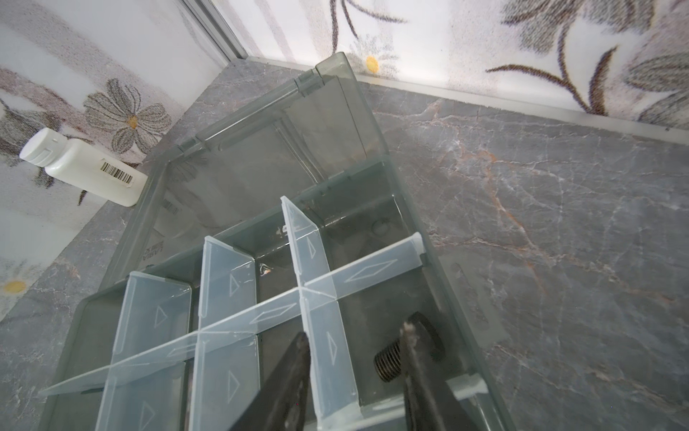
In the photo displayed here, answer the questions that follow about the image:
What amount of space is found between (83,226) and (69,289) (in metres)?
0.134

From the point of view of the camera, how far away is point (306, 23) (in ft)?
1.050

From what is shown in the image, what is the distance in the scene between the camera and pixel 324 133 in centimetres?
26.8

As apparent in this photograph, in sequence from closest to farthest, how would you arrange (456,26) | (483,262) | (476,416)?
(476,416) → (483,262) → (456,26)

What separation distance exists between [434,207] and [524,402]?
12.0 cm

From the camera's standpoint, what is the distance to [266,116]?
32.0 centimetres

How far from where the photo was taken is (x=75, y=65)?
338mm

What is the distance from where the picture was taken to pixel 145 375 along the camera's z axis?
173mm

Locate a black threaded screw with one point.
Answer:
(387,364)

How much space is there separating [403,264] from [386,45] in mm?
237

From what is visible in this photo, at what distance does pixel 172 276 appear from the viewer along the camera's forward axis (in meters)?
0.217

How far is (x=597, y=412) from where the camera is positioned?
0.396 feet

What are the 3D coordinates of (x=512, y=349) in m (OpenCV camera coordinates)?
(0.092, 0.078, 0.141)

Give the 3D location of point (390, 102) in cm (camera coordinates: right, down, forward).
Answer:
(4.0, -10.4, 26.0)

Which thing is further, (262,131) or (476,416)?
(262,131)

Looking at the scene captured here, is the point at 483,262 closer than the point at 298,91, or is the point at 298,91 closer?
the point at 483,262

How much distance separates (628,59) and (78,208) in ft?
2.232

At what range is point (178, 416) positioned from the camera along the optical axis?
0.185 meters
